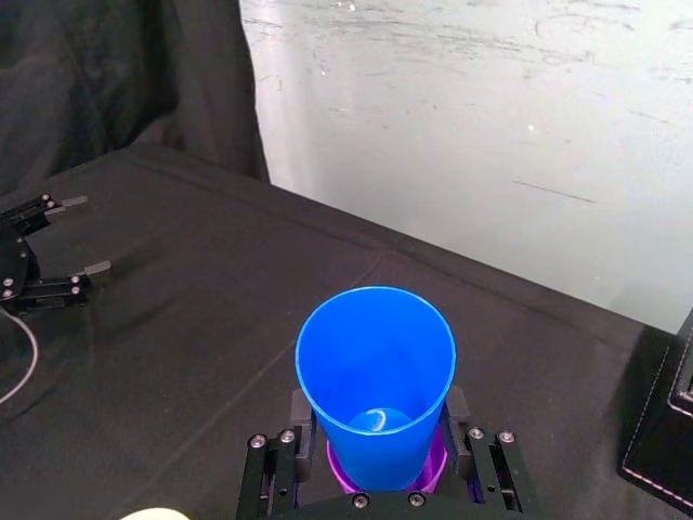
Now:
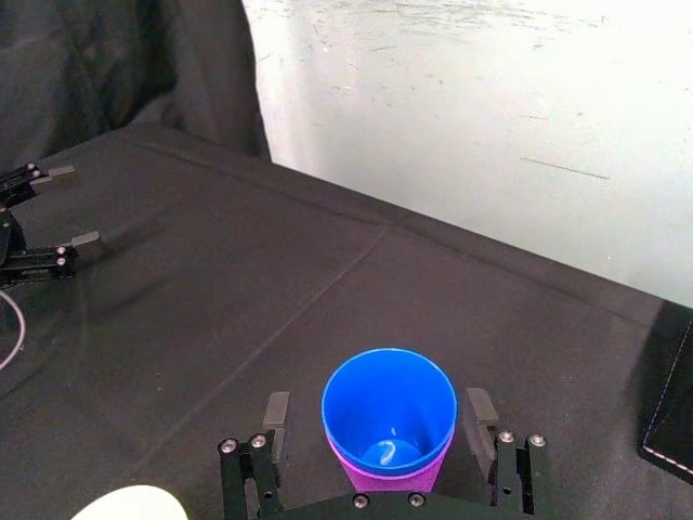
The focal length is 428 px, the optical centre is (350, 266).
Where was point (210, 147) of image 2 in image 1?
[211, 169]
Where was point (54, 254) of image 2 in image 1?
[69, 283]
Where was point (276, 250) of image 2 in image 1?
[277, 273]
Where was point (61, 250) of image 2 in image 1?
[75, 280]
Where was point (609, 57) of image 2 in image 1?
[593, 90]
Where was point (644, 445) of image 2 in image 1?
[624, 466]
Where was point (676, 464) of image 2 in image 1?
[652, 484]
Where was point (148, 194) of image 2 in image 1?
[151, 215]
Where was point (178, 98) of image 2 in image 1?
[179, 118]
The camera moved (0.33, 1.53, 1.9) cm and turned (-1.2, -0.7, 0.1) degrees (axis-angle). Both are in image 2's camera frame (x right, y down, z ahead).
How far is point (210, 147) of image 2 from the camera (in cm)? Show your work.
Match in image 1: (211, 169)
Lens distortion: small
Without the rotation = (211, 169) rotated by (1.2, 0.7, -0.1) degrees = (216, 160)
Disparity in y = 160 − 147 = 13 px
Pixels from centre = 160 − 266 = -106 px
Depth = (focal length × move down − pixels from centre × move ahead) ÷ disparity = (428 × 1.53 − (-106) × 1.9) ÷ 13 = (654.84 − (-201.4)) ÷ 13 = 856.24 ÷ 13 = 65.9 cm
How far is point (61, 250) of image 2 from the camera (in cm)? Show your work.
Match in image 1: (75, 280)
Lens distortion: small
Without the rotation = (75, 280) rotated by (1.2, 0.7, -0.1) degrees = (82, 271)
Disparity in x = 82 − 61 = 21 px
Pixels from centre = 82 − 350 = -268 px
Depth = (focal length × move right − pixels from centre × move ahead) ÷ disparity = (428 × 0.33 − (-268) × 1.9) ÷ 21 = (141.24 − (-509.2)) ÷ 21 = 650.44 ÷ 21 = 31.0 cm
